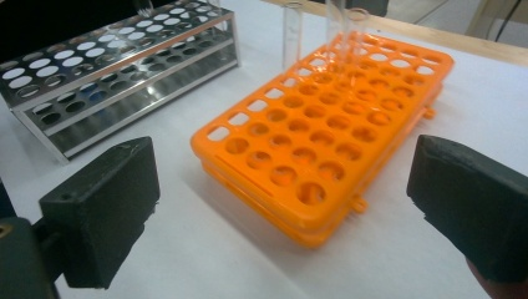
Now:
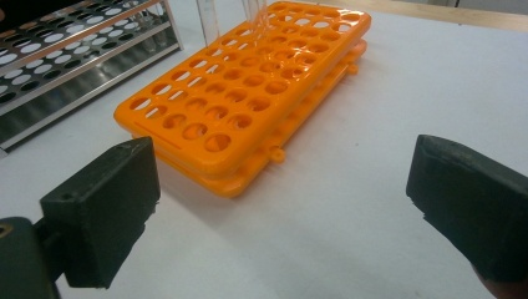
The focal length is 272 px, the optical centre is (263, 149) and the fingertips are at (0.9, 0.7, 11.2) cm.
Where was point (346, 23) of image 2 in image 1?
[428, 64]
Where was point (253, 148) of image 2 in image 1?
[344, 201]
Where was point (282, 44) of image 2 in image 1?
[361, 81]
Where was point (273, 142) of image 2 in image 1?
[355, 191]
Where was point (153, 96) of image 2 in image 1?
[231, 126]
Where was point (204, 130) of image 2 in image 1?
[294, 175]
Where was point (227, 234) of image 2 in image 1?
[306, 287]
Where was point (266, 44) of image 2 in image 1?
[345, 79]
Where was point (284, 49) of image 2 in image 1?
[365, 87]
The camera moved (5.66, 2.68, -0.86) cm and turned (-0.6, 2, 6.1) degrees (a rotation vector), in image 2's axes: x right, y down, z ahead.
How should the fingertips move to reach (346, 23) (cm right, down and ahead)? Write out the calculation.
Match in image 1: (428, 64)
Lens distortion: small
Without the rotation = (428, 64) rotated by (0.6, -2, -6.1) degrees = (406, 46)
Parallax in x = 406 - 346 = 60 px
Pixels from centre = 406 - 263 = 143 px
Depth = (focal length * move right - pixels from centre * move ahead) / parallax = (272 * 5.66 - 143 * (-0.86)) / 60 = (1539.52 - (-122.98)) / 60 = 1662.5 / 60 = 27.7 cm
Right of the camera: about 8.5 cm
Down from the camera: about -13.0 cm
From the fingertips = (right, down, depth) - fingertips = (8.5, -13.0, 27.7) - (0.9, 0.7, 11.2) = (7.6, -13.7, 16.5) cm
Between the fingers? no
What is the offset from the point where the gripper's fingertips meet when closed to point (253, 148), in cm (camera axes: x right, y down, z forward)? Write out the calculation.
Match in image 1: (344, 201)
Lens distortion: small
Without the rotation = (344, 201) rotated by (0.6, -2, -6.1) degrees = (338, 189)
Parallax in x = 338 - 253 = 85 px
Pixels from centre = 338 - 263 = 75 px
Depth = (focal length * move right - pixels from centre * move ahead) / parallax = (272 * 5.66 - 75 * (-0.86)) / 85 = (1539.52 - (-64.5)) / 85 = 1604.02 / 85 = 18.9 cm
Right of the camera = (x - centre x) * depth / focal length = (253 - 263) * 18.9 / 272 = -0.7 cm
Down from the camera = (y - centre y) * depth / focal length = (148 - 149) * 18.9 / 272 = -0.1 cm
From the fingertips = (right, down, depth) - fingertips = (-0.7, -0.1, 18.9) - (0.9, 0.7, 11.2) = (-1.6, -0.8, 7.7) cm
Between the fingers? no
